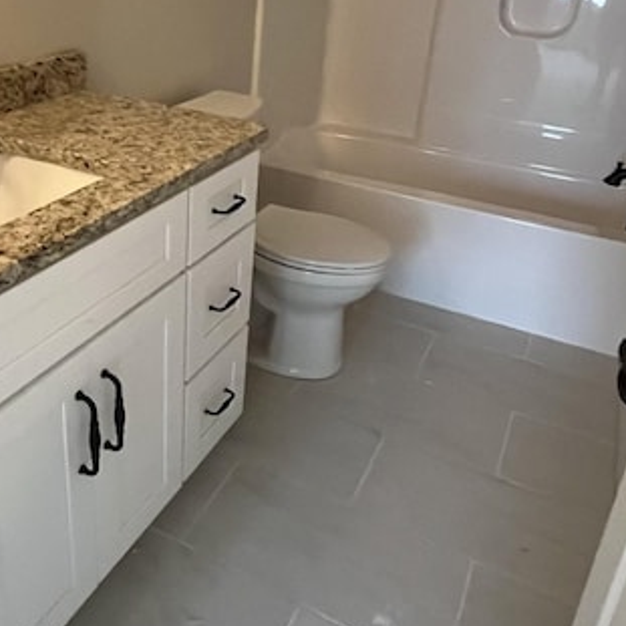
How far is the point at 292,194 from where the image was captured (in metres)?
2.61

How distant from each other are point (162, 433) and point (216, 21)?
1.31 m

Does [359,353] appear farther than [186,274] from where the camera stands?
Yes

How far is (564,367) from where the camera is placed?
237 cm

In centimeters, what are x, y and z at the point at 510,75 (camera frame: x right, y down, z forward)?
(76, -94, 283)

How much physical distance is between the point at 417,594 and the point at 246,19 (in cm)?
173

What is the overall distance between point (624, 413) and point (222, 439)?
3.50 feet

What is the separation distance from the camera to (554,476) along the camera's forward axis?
1965mm

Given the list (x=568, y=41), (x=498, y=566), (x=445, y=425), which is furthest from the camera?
(x=568, y=41)

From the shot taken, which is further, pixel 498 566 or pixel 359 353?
pixel 359 353

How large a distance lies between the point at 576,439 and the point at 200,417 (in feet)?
3.46

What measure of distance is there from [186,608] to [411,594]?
18.2 inches

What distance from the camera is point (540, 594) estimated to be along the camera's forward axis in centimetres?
167

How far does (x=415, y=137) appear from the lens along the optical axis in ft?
10.00

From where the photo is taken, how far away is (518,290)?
8.11 feet

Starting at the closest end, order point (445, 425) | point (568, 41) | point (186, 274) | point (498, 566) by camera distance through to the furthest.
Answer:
point (186, 274) → point (498, 566) → point (445, 425) → point (568, 41)

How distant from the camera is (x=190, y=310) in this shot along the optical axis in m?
1.42

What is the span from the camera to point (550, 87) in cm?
280

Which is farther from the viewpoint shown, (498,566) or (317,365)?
(317,365)

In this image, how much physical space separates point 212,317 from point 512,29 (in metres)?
1.90

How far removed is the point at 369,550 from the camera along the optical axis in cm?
171

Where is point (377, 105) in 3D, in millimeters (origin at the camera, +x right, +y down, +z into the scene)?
(270, -889, 3039)

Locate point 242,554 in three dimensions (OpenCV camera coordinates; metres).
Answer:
(-0.16, 0.51, 1.66)
